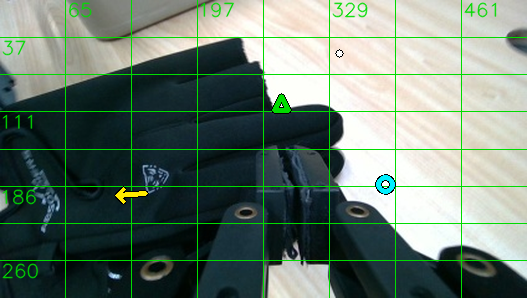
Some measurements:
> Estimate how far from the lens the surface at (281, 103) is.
24.3 cm.
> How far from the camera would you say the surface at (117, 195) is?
It's roughly 14.4 cm from the lens.
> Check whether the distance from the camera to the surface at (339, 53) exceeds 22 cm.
Yes
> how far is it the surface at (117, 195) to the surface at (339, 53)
They're about 24.0 cm apart.
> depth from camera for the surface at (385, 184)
Roughly 19.2 cm from the viewpoint.
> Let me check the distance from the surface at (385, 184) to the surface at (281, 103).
Straight line: 10.9 cm.
